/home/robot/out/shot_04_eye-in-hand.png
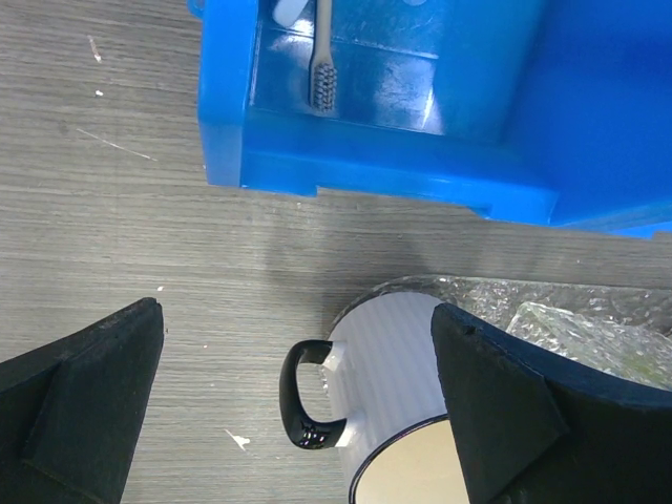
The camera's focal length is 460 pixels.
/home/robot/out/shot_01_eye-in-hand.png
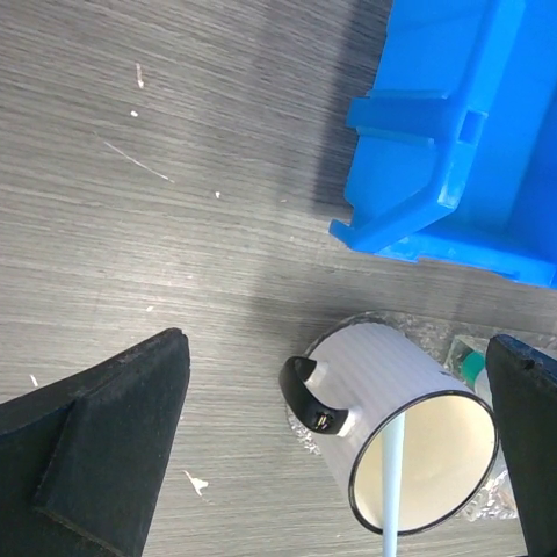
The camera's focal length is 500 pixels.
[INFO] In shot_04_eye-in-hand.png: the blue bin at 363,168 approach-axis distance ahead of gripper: 5 centimeters
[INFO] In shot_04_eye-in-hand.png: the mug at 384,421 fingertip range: 7 centimeters
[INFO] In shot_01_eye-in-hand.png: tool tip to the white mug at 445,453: 17 centimeters
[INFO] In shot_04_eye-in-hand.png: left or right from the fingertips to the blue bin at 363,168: right
